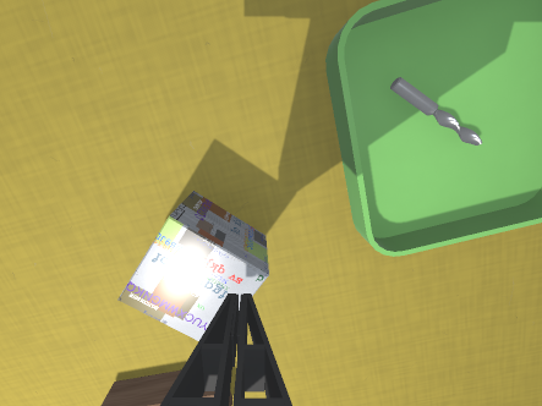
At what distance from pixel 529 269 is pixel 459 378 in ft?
0.38

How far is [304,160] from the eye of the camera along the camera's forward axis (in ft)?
0.56

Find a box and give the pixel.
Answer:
(197,267)

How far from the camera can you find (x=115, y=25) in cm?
13.8

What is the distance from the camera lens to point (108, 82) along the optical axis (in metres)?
0.15

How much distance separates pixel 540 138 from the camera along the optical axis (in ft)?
0.56

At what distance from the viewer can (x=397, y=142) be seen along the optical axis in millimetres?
166

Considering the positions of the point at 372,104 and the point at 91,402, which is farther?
the point at 91,402

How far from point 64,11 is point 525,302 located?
38.8 cm

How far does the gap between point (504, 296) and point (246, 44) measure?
0.27 meters

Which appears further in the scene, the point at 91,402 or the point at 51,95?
the point at 91,402

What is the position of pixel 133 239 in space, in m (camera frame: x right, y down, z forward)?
(-0.103, 0.027, 0.179)

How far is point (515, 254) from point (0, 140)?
14.89 inches

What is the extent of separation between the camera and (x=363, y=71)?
152 millimetres

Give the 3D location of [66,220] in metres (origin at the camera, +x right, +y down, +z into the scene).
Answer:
(-0.150, 0.013, 0.172)

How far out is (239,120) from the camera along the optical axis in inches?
6.24

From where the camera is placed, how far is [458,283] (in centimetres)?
20.6

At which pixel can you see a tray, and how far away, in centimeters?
(475, 76), 15.7 centimeters
